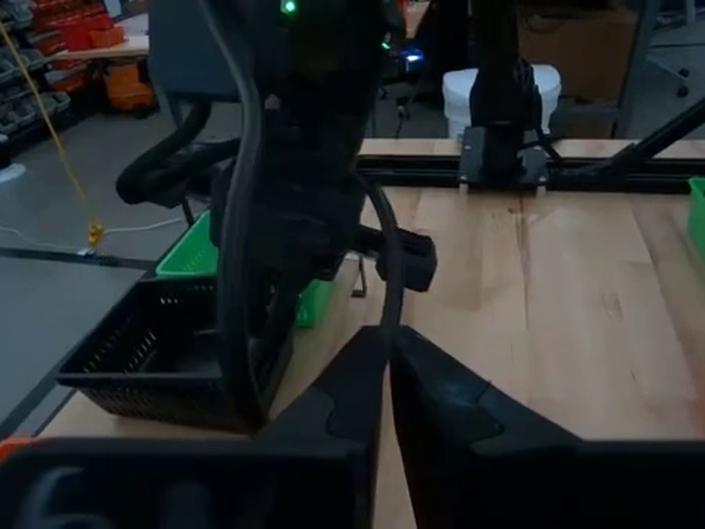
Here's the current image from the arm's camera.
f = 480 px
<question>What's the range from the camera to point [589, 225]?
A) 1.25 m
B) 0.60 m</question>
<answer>B) 0.60 m</answer>
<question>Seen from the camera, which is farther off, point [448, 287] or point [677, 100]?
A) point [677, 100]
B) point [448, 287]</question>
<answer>A) point [677, 100]</answer>
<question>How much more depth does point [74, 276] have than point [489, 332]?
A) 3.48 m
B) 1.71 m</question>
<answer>B) 1.71 m</answer>
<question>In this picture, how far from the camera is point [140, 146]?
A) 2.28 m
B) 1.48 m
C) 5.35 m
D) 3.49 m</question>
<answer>D) 3.49 m</answer>
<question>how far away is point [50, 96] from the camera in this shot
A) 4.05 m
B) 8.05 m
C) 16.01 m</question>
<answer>A) 4.05 m</answer>
